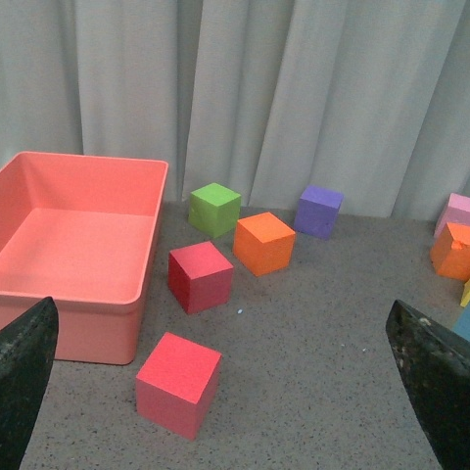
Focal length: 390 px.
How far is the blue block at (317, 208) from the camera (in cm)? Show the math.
True size: about 8.4 cm
Edge pixels: (309, 234), (324, 188)
Apparent size = sqrt((324 - 309)^2 + (234 - 188)^2) = 48 px
Distance from the camera = focal length * true size / apparent size = 390 * 8.4 / 48 = 68.2 cm
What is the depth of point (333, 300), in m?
0.532
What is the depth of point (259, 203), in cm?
74.3
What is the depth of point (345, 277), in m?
0.577
